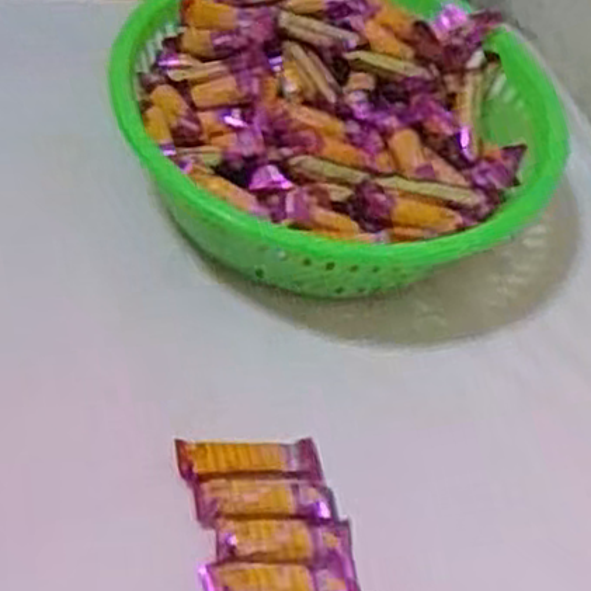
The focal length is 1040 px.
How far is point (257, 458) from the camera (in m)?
0.673
